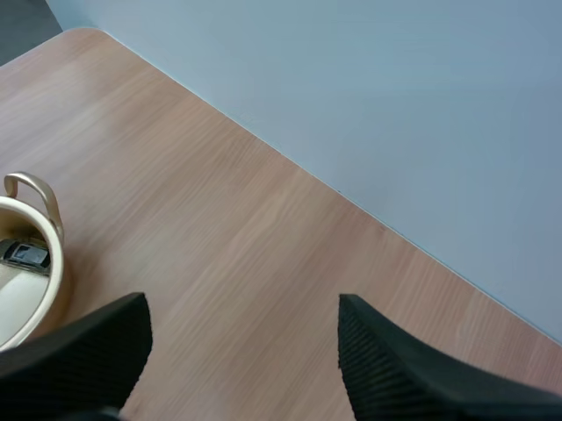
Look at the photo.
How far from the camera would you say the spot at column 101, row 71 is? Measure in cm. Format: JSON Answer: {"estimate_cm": 48.9}
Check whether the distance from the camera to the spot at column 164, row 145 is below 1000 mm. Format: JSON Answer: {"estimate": true}
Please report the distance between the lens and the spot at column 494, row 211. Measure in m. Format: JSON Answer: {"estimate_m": 0.304}
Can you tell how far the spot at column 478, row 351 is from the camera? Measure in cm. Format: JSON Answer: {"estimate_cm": 37.8}
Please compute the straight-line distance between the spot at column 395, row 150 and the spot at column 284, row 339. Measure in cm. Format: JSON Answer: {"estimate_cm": 22.6}
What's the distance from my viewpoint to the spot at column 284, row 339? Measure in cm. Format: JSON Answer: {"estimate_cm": 36.3}
